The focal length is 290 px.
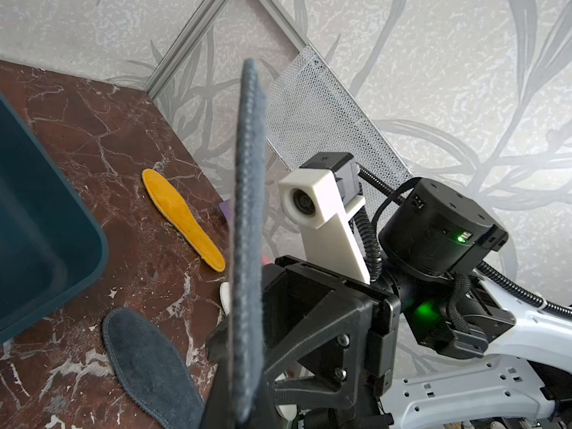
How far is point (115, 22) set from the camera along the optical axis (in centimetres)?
53.3

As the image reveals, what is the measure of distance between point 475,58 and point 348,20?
0.258 meters

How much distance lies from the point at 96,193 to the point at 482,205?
746mm

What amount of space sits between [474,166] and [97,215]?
717 mm

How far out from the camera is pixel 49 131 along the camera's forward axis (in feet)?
1.303

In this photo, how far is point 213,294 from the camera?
50.3 cm

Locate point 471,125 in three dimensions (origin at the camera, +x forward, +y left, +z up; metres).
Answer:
(0.638, -0.368, 0.169)

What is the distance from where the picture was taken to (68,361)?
0.878ft

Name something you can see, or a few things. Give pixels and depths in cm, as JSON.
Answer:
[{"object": "storage box", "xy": [25, 187], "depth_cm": 29.4}]

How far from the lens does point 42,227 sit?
0.981ft

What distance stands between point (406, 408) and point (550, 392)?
6.39 inches

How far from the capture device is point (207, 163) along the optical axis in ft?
2.543

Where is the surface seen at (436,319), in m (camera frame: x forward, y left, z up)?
(0.264, -0.124, -0.083)

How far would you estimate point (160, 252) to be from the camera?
1.488ft

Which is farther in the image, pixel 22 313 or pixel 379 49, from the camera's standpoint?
pixel 379 49

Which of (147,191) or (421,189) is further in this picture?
(147,191)

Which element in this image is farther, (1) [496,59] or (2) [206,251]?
(1) [496,59]

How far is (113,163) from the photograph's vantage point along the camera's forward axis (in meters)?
0.473
